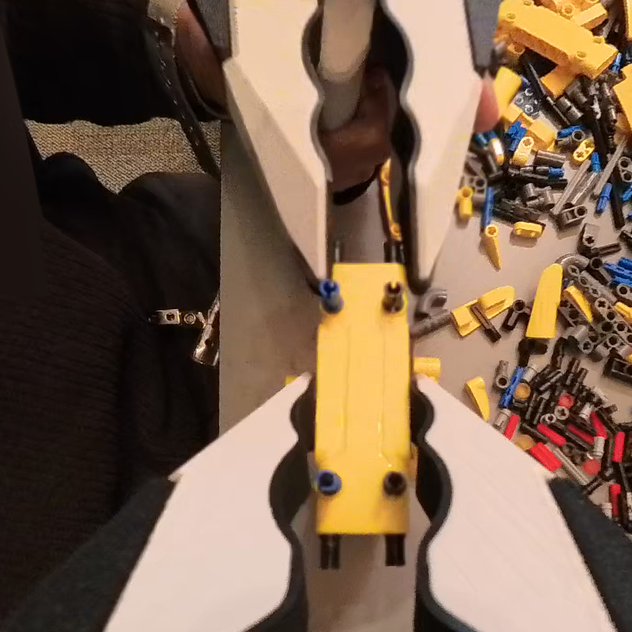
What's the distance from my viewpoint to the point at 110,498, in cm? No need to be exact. Close to 31 cm.
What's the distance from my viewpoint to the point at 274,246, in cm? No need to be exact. Depth: 30 cm.
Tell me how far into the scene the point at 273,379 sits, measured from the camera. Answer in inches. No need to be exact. I'd estimate 11 in.
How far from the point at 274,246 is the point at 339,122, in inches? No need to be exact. 4 in
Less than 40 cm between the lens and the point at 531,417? Yes.
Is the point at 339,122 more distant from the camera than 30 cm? No.
